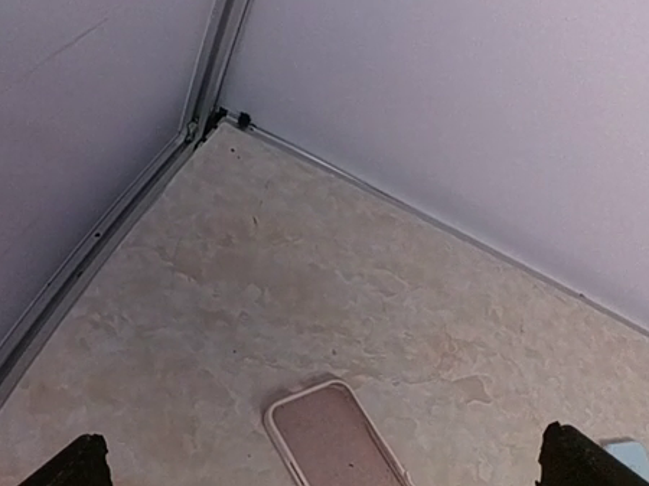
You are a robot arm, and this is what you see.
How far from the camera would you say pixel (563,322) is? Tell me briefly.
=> 54.6cm, roughly.
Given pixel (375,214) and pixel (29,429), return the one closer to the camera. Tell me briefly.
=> Pixel (29,429) is nearer the lens.
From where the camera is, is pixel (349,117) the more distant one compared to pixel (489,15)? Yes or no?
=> yes
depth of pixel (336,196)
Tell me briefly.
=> 53.6cm from the camera.
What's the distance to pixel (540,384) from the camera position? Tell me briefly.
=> 47.1cm or so.
